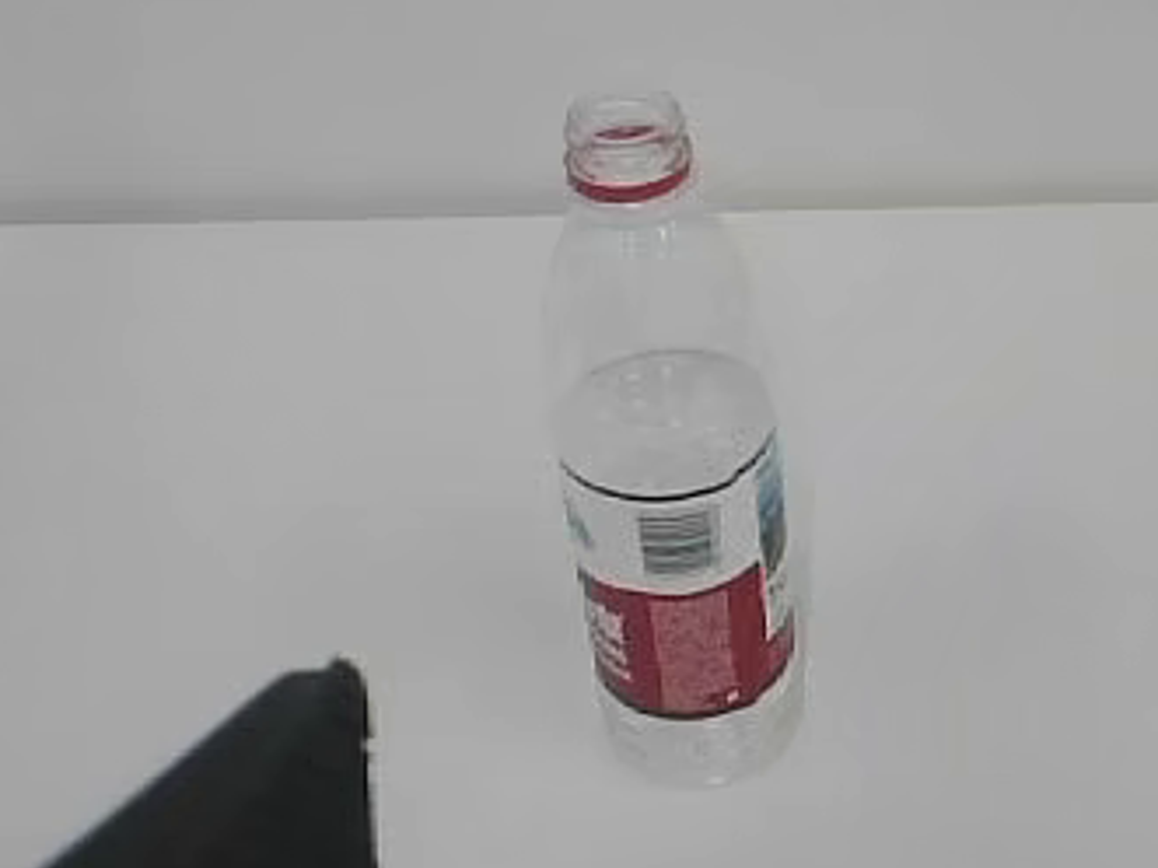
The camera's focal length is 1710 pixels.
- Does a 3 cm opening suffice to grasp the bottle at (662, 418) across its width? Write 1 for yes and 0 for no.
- 0
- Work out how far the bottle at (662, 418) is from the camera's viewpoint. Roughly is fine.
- Close to 17 in.
